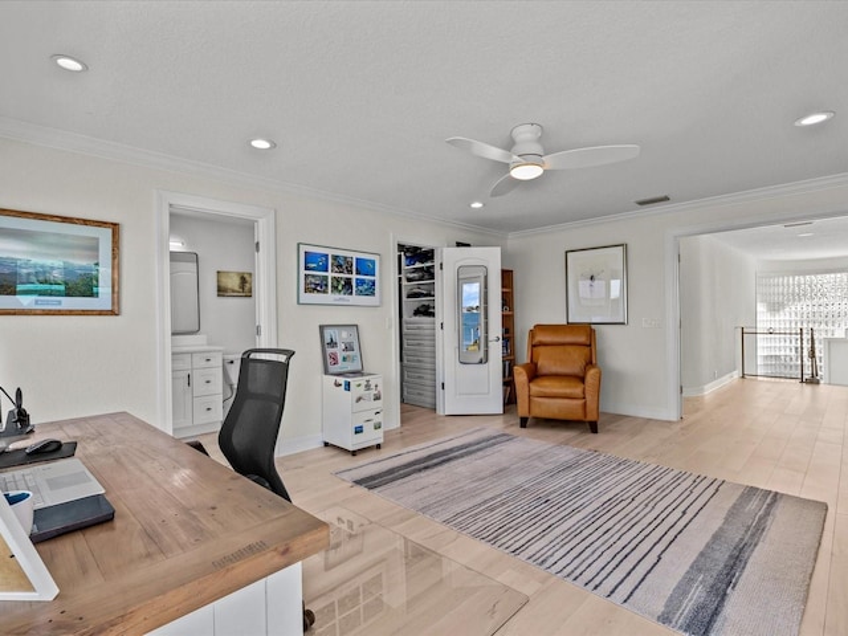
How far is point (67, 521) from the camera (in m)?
0.904
